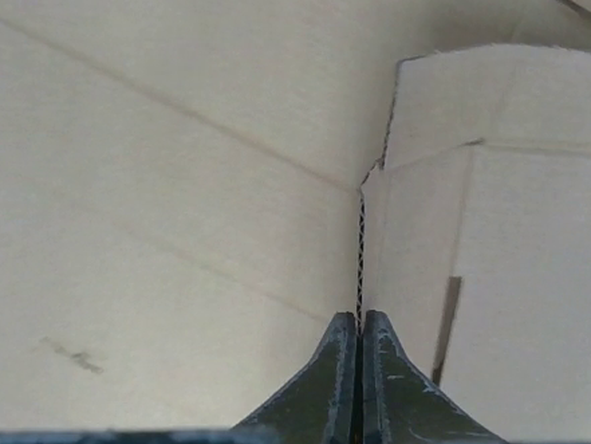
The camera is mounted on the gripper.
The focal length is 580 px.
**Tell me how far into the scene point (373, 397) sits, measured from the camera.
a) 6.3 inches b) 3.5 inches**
b)

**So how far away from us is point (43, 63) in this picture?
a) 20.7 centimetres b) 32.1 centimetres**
a)

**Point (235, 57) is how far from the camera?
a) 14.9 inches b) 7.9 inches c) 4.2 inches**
b)

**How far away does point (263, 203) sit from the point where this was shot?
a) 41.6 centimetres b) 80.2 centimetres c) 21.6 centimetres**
c)

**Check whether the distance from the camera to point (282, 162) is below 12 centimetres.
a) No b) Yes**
a)

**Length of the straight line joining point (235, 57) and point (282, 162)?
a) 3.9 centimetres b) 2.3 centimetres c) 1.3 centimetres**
a)

